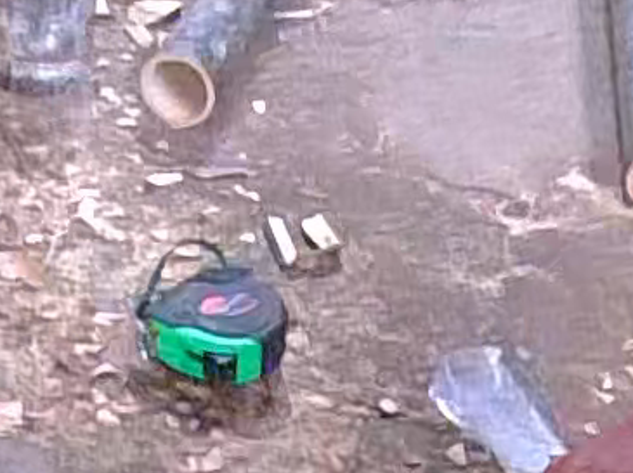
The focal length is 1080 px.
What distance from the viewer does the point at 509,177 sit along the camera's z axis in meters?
0.937

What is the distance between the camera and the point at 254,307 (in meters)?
0.706

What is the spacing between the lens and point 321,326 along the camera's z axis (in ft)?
2.487

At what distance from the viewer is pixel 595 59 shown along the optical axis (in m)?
1.085

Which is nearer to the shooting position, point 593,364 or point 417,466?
point 417,466

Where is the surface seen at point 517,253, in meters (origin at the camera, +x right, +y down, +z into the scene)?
(0.150, 0.012, 0.860)

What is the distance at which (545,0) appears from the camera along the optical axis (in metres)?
1.181

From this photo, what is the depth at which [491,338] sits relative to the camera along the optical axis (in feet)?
2.569

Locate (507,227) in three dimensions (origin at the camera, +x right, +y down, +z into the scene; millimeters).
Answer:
(147, -8, 886)

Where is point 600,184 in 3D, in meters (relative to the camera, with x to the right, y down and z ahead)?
(0.234, -0.045, 0.955)

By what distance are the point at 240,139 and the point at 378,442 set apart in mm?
321

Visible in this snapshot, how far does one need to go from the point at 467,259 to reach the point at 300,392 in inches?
7.75

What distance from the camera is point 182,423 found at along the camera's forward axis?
667 mm

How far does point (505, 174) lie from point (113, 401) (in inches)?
16.54

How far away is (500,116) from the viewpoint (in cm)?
100.1

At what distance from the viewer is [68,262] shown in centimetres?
75.8

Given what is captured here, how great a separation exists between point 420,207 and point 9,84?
358 mm

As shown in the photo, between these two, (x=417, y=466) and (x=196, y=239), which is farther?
(x=196, y=239)

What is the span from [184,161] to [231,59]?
12.1cm

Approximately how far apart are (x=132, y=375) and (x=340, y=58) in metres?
0.457
